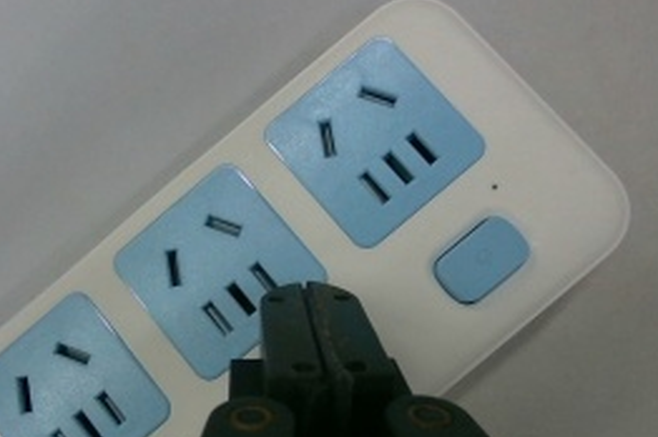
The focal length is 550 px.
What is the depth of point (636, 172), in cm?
13.8
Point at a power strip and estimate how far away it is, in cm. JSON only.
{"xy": [403, 184], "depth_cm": 11.3}
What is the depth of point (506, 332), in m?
0.109
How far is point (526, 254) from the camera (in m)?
0.108
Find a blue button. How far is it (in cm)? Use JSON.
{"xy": [488, 254], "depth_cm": 10.9}
